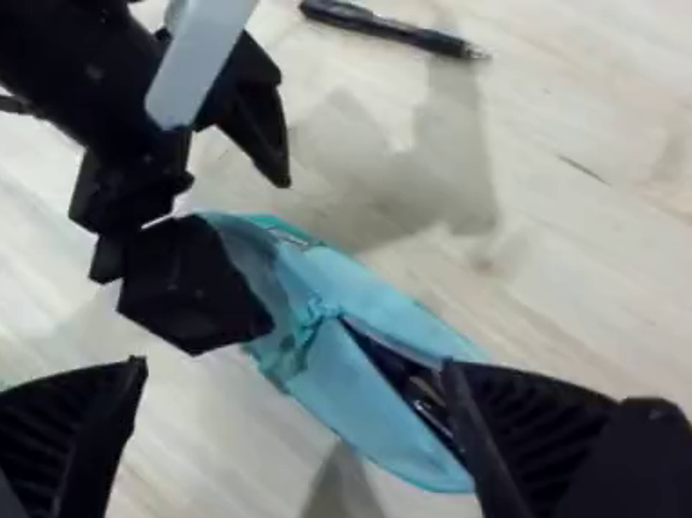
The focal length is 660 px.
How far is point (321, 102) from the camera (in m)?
0.476
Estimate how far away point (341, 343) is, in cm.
33.9
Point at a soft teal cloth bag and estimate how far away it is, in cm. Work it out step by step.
Position in the image: (321, 292)
Endpoints: (301, 401), (388, 285)
Size in pixels = sqrt((388 - 301)^2 + (401 - 285)^2) = 145 px
Real size: about 8.0 cm
Distance = focal length * real size / size in pixels = 660 * 8.0 / 145 = 36.4 cm
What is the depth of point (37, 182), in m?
0.534
